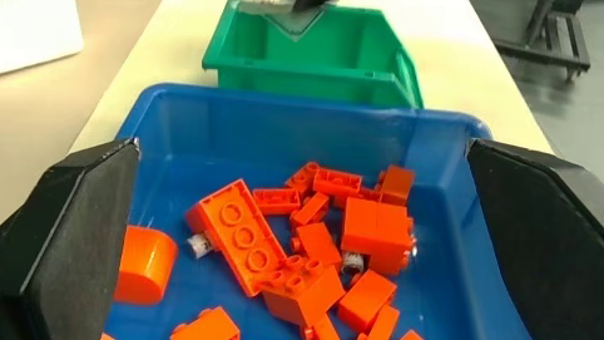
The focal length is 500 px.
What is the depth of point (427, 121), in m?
0.328
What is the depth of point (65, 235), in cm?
6.6
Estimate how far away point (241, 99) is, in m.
0.333
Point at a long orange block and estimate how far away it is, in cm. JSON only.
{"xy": [227, 216], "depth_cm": 28.2}
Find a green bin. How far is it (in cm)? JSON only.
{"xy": [362, 78], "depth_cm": 33.4}
